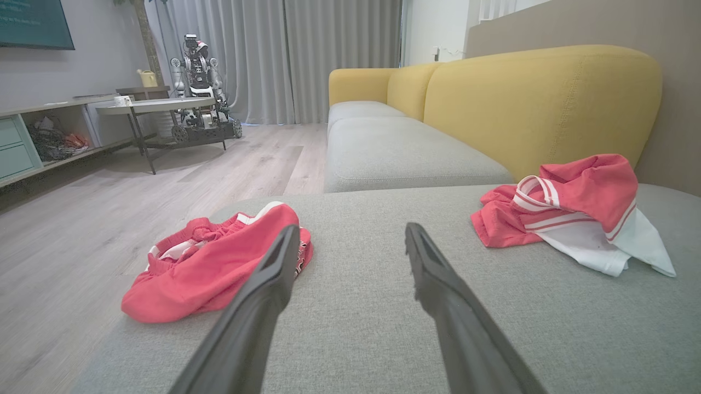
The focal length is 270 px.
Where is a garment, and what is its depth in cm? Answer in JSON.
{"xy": [568, 208], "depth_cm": 32.0}
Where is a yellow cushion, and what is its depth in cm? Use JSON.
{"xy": [556, 104], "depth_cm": 67.7}
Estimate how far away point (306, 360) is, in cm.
23.5
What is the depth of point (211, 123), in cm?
277.7
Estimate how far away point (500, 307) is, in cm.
27.2
